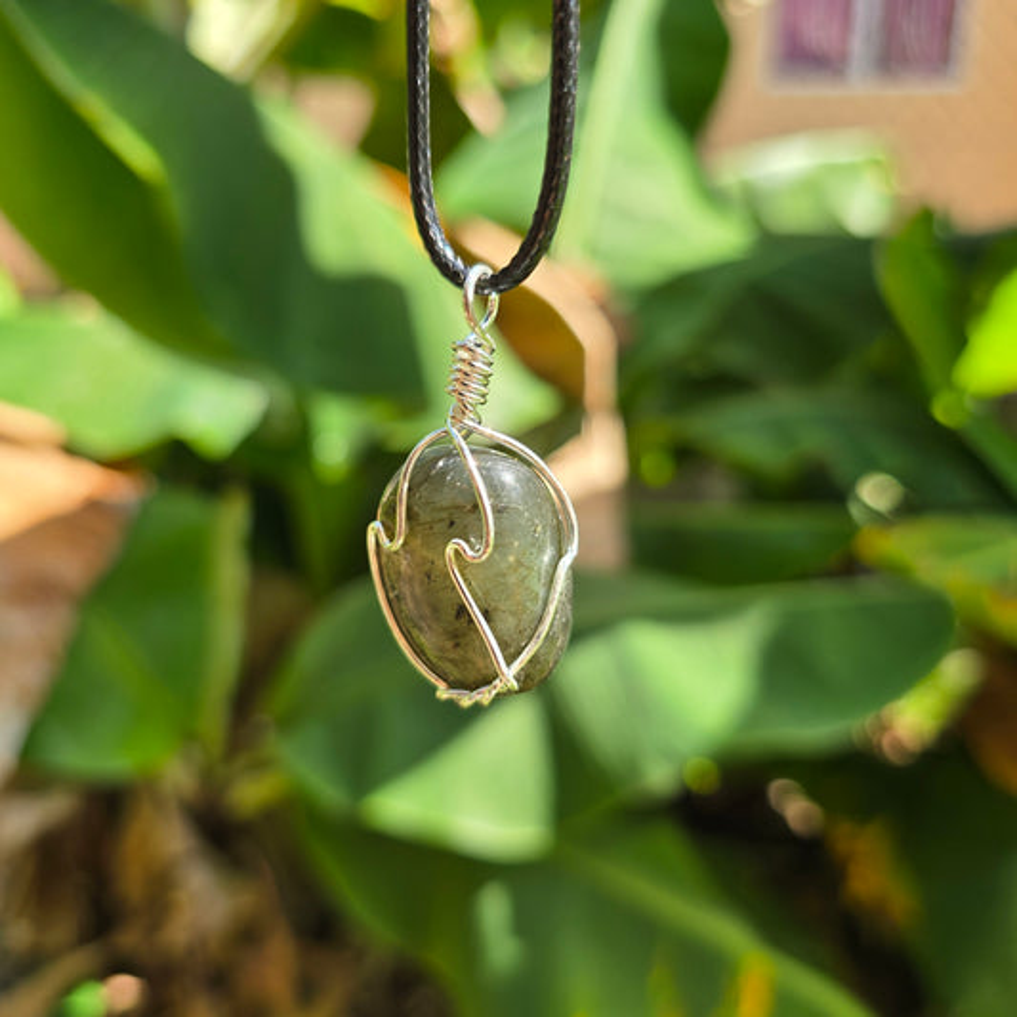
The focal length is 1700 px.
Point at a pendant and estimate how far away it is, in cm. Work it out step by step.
Position in the image: (476, 544)
Opposite edges: (468, 273), (483, 705)
Apparent span = sqrt((483 - 468)^2 + (705 - 273)^2) = 432 px
Actual span: about 3.8 cm
Depth = focal length * actual span / apparent span = 1700 * 3.8 / 432 = 15.0 cm
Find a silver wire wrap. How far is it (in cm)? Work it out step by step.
Position in the image: (456, 548)
Opposite edges: (472, 269), (476, 701)
Apparent span = sqrt((476 - 472)^2 + (701 - 269)^2) = 432 px
Actual span: about 3.8 cm
Depth = focal length * actual span / apparent span = 1700 * 3.8 / 432 = 15.0 cm
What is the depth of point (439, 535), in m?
0.15
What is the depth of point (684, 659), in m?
0.22
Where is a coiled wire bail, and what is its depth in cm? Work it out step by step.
Position in the image: (472, 355)
Opposite edges: (464, 430), (481, 264)
Apparent span = sqrt((481 - 464)^2 + (430 - 264)^2) = 167 px
Actual span: about 1.5 cm
Depth = focal length * actual span / apparent span = 1700 * 1.5 / 167 = 15.3 cm
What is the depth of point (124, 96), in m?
0.21
